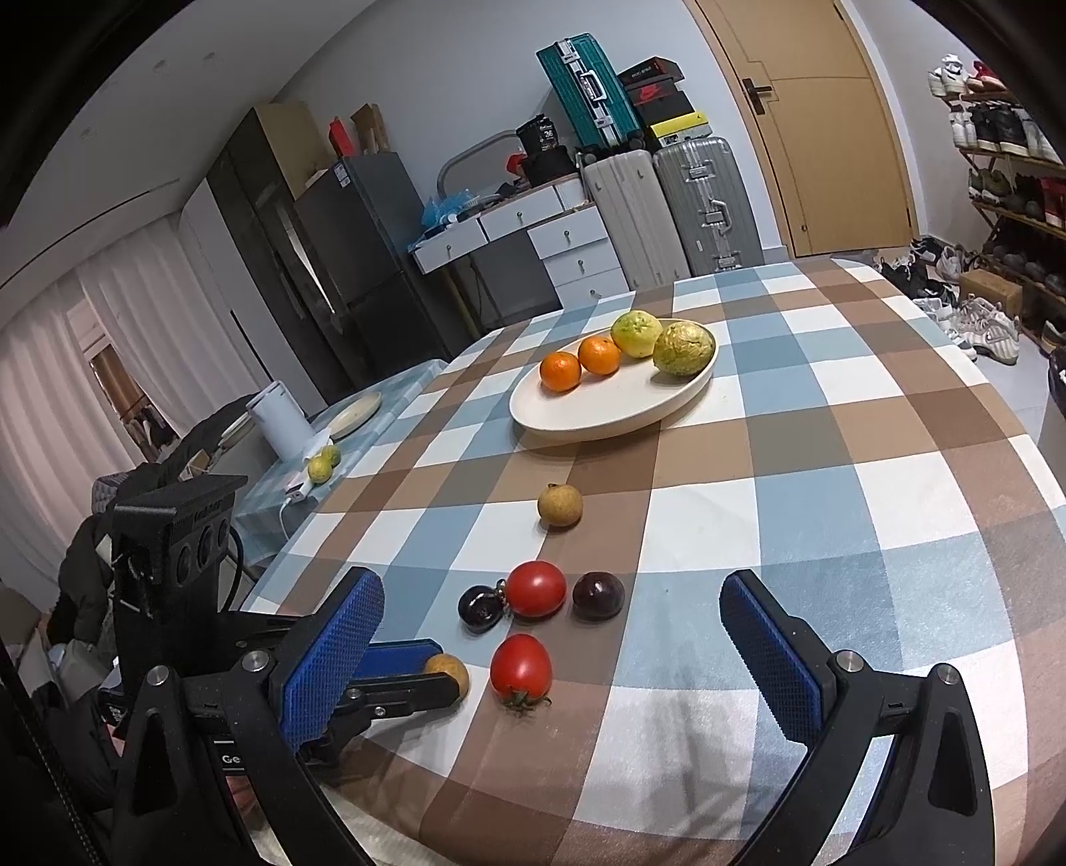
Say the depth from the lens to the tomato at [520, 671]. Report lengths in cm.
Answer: 16.4 centimeters
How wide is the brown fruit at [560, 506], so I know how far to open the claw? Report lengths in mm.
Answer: 28 millimeters
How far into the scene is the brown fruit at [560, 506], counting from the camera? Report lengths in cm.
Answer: 25.2 centimeters
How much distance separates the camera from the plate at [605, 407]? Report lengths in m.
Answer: 0.360 meters
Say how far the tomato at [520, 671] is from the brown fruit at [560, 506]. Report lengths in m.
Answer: 0.111 meters
